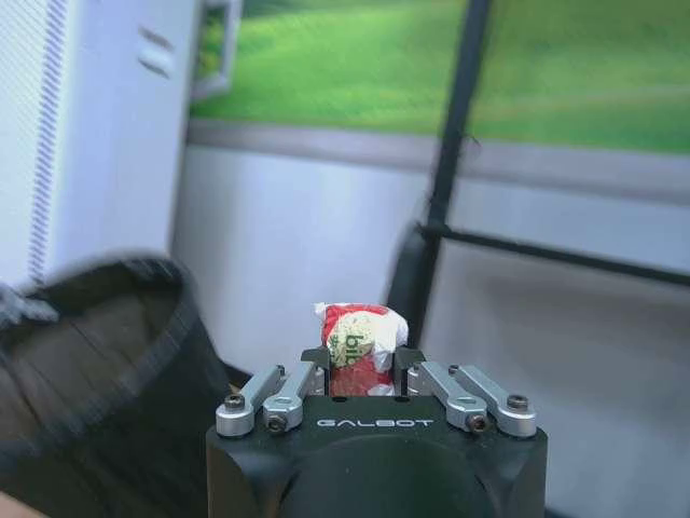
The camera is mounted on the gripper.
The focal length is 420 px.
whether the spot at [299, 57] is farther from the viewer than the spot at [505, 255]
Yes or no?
Yes
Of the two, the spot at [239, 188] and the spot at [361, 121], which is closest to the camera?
spot at [361, 121]
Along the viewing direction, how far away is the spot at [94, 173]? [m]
0.828
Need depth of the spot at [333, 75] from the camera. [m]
1.060
